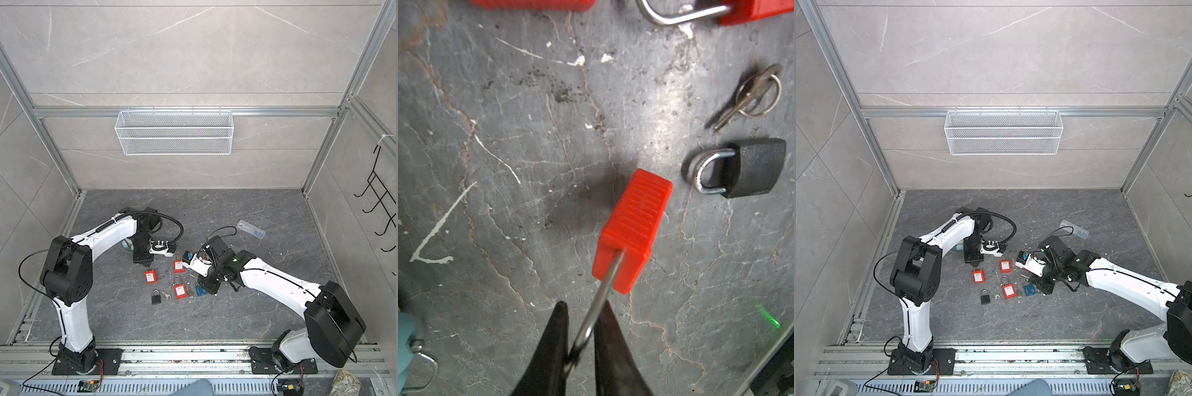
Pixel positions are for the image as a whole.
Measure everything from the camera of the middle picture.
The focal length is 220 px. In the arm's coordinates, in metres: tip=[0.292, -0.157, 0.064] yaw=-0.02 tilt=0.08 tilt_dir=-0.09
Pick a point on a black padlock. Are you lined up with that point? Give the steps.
Black padlock: at (746, 172)
Going straight down, the gripper lands at: (572, 229)
Gap right in the picture ≈ 0.098 m
Gap up in the picture ≈ 0.038 m
Picture right, in the arm's axes = (cos(yaw), sin(yaw)) = (cos(-0.02), sin(-0.02)) = (1.000, -0.020)
Picture up, in the arm's axes = (-sin(yaw), cos(yaw)) = (0.020, 1.000)
Move = gap right × picture right + gap up × picture up = 0.098 × (1.000, -0.020) + 0.038 × (0.020, 1.000) = (0.099, 0.036) m
Goal = tip + move = (0.292, -0.157) + (0.099, 0.036) = (0.391, -0.121) m
Distance to move = √(0.099² + 0.036²) = 0.105 m
Lined up (within 0.02 m)? 0.105 ≥ 0.02, so no
